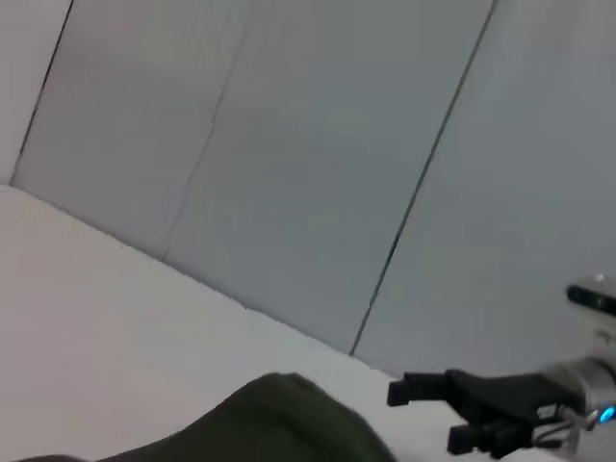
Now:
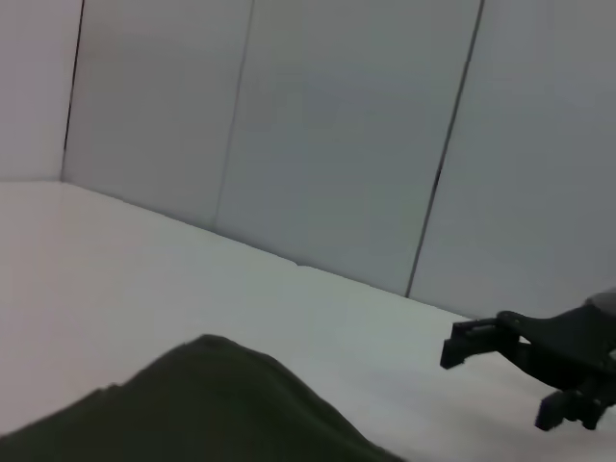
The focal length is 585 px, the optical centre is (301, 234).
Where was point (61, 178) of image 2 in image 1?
[10, 182]
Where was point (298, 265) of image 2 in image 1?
[247, 308]
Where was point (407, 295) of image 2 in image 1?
[352, 352]
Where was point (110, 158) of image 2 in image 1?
[67, 169]
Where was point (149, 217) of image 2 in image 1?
[98, 235]
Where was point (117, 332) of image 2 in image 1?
[46, 351]
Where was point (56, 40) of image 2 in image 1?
[33, 43]
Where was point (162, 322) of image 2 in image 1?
[95, 347]
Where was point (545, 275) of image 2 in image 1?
[489, 352]
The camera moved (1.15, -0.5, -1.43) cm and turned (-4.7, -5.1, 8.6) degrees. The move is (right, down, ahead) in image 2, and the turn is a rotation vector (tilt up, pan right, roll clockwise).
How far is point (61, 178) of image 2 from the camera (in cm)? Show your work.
Match in image 1: (10, 182)
Lens distortion: small
Without the rotation = (10, 182) rotated by (4.7, 5.1, -8.6) degrees = (63, 175)
Shift in y = 175 - 178 = -3 px, too small to triangulate
Estimated depth ~ 118.6 cm
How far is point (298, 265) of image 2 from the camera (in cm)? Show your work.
Match in image 1: (247, 308)
Lens distortion: small
Without the rotation = (247, 308) rotated by (4.7, 5.1, -8.6) degrees = (307, 263)
Shift in x = 307 - 298 = 9 px, too small to triangulate
Estimated depth ~ 95.9 cm
